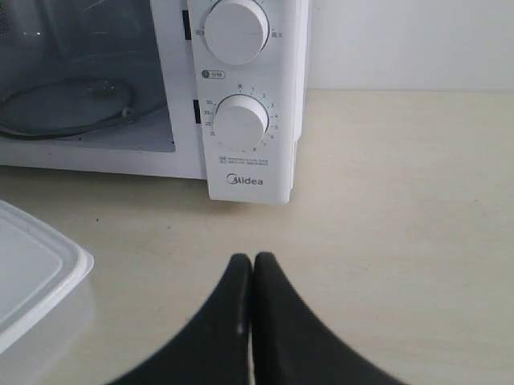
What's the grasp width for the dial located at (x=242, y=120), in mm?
Approximately 45 millimetres
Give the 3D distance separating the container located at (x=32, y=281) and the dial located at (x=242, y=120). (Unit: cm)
Approximately 19.0 centimetres
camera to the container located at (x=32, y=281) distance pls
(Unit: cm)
Approximately 27.6 centimetres
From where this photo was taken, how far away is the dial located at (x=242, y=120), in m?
Approximately 0.319 metres
